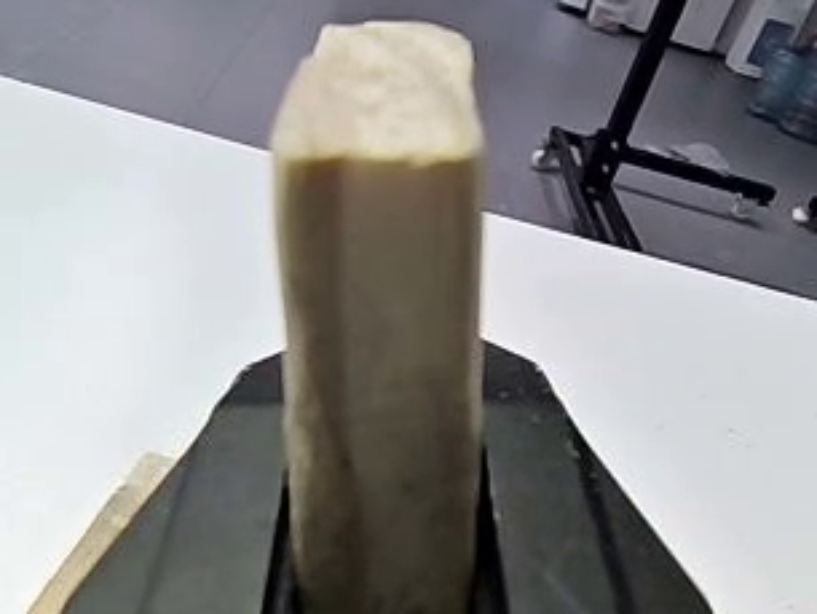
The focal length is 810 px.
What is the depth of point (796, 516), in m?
0.295
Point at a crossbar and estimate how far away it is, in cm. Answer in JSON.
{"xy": [384, 183], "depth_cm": 5.2}
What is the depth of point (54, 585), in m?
0.180
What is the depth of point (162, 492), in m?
0.063
